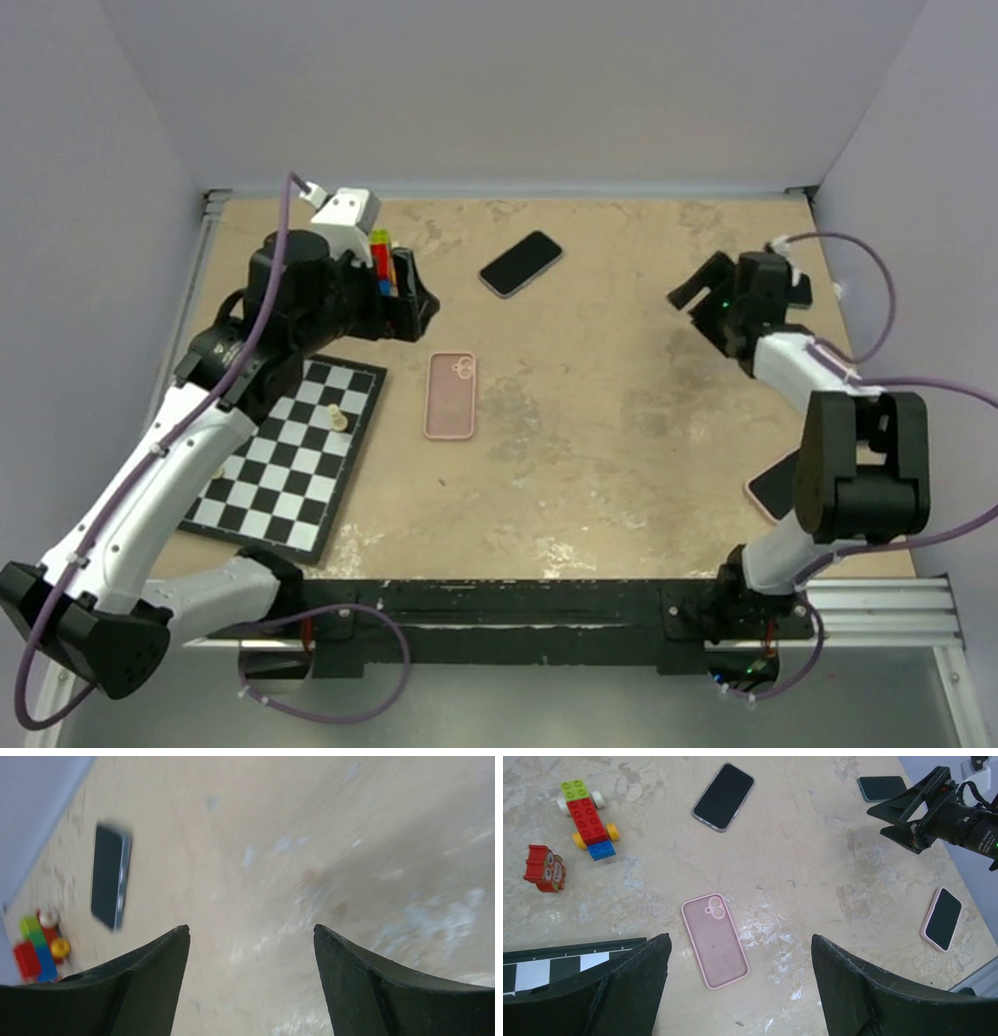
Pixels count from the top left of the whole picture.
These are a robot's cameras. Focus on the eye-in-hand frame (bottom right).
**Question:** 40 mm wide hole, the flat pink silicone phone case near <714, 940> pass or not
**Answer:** no

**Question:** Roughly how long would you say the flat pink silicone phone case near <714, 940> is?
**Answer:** 155 mm

